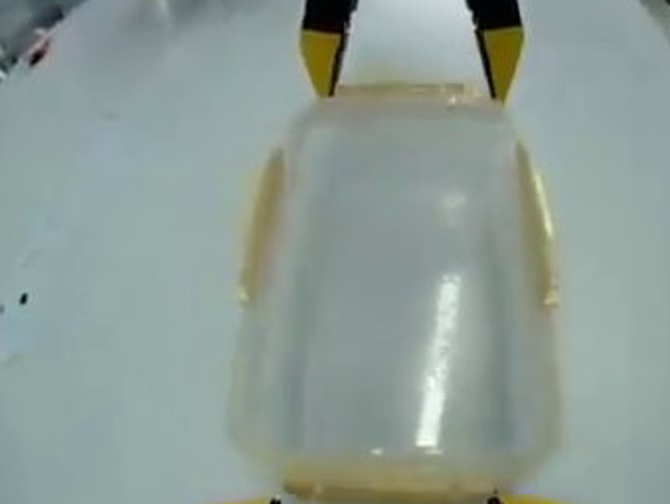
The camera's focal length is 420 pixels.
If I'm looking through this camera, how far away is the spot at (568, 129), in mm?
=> In this image, the depth of the spot at (568, 129) is roughly 265 millimeters.
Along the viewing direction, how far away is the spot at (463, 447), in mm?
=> In camera coordinates, the spot at (463, 447) has a depth of 169 millimeters.
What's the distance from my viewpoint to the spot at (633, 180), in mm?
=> The spot at (633, 180) is at a depth of 232 millimeters.
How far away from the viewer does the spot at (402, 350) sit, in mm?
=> Seen from the camera, the spot at (402, 350) lies at a depth of 200 millimeters.
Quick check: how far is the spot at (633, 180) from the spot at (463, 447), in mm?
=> The actual distance between the spot at (633, 180) and the spot at (463, 447) is close to 213 millimeters.
